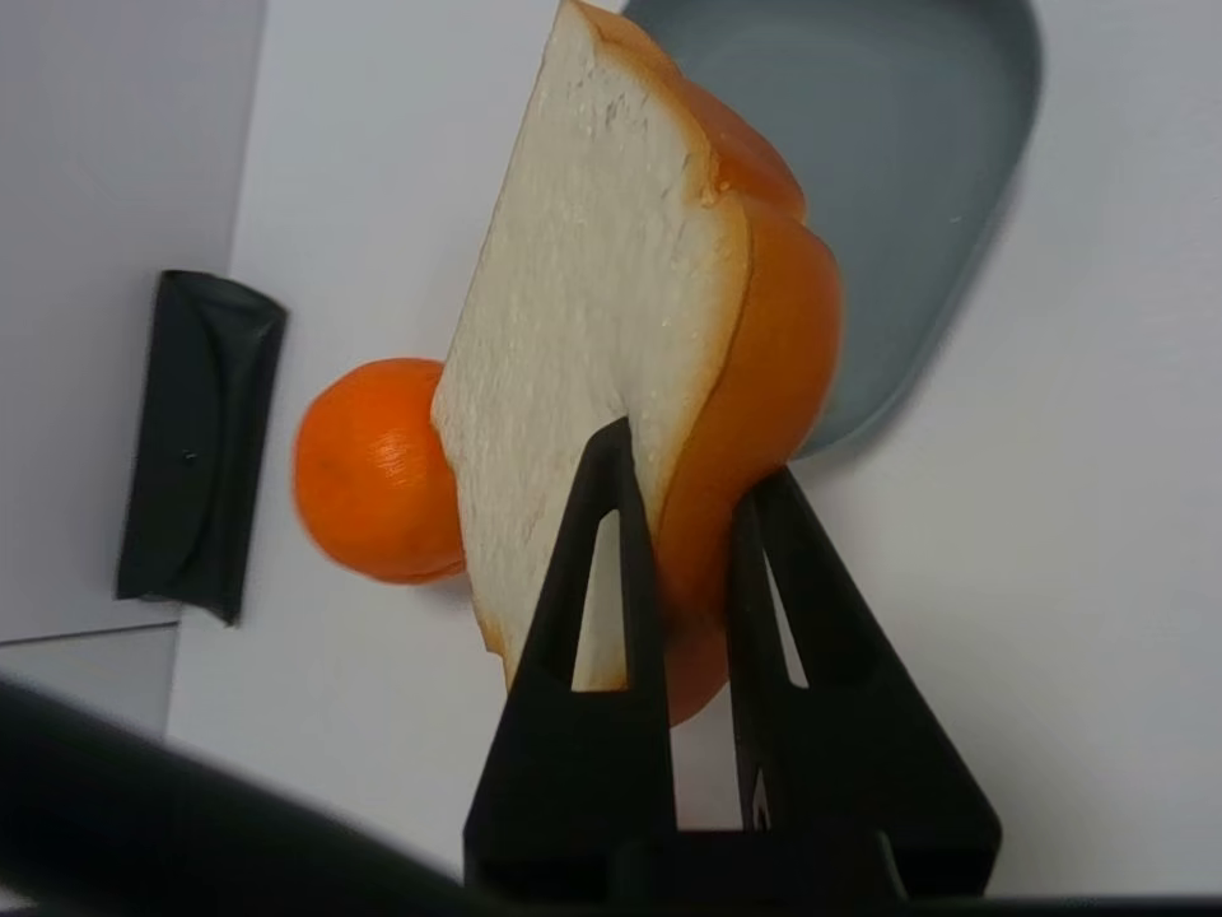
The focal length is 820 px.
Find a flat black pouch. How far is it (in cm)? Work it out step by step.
Position in the image: (196, 447)
Opposite edges: (174, 601), (226, 279)
Span in pixels = √((226 − 174)² + (601 − 279)²) = 326 px
True span ≈ 16.7 cm
Distance from the camera = focal length × true span ÷ span in pixels = 820 × 16.7 ÷ 326 = 42.0 cm
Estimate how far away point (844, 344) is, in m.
0.22
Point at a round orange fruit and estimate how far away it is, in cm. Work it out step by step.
Position in the image: (368, 473)
Opposite edges: (360, 365), (384, 582)
Span in pixels = √((384 − 360)² + (582 − 365)²) = 218 px
True span ≈ 6.8 cm
Distance from the camera = focal length × true span ÷ span in pixels = 820 × 6.8 ÷ 218 = 25.6 cm
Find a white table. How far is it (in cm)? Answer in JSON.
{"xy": [1195, 447], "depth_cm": 17.4}
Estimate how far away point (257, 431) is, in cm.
40.7
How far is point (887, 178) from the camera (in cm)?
21.6
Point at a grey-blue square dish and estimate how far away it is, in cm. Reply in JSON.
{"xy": [915, 153], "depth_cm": 21.2}
